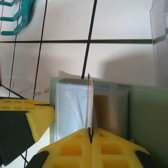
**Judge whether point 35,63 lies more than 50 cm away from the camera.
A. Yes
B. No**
B. No

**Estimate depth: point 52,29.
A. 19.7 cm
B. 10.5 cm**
A. 19.7 cm

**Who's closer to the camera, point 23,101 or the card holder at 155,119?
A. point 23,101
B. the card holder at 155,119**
B. the card holder at 155,119

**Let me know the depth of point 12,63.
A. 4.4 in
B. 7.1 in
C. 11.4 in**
C. 11.4 in

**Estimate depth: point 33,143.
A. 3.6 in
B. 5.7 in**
B. 5.7 in

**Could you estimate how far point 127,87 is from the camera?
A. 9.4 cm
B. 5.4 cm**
A. 9.4 cm

